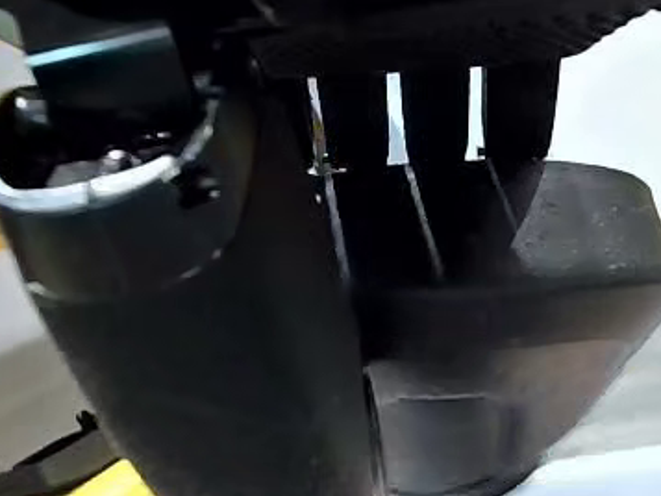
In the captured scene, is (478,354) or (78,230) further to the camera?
(478,354)

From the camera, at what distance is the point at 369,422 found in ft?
0.35

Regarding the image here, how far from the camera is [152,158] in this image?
65 millimetres

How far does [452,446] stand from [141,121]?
12.6 cm

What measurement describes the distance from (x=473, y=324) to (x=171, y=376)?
54 millimetres

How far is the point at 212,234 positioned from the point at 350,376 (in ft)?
0.14

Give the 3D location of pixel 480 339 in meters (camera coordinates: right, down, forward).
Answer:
(0.028, 0.017, 0.104)

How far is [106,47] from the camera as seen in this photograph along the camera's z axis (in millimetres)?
61

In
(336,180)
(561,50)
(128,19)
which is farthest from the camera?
(336,180)

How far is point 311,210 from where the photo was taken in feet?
0.26

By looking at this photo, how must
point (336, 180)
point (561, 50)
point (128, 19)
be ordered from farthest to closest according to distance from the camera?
point (336, 180), point (561, 50), point (128, 19)

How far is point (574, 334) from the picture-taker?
12.5 centimetres

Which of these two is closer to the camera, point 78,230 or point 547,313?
point 78,230

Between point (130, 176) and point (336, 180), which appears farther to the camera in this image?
point (336, 180)

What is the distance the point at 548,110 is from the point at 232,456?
0.09 m

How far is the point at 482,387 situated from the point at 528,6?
0.254ft

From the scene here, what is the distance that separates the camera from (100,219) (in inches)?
2.51

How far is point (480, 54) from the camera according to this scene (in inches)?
3.30

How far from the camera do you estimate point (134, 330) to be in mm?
74

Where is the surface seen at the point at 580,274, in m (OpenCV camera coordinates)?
(0.051, 0.005, 0.111)

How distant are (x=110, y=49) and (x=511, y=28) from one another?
0.167 ft

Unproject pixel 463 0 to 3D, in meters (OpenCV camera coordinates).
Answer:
(0.015, -0.027, 0.058)

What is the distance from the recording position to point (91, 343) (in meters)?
0.08
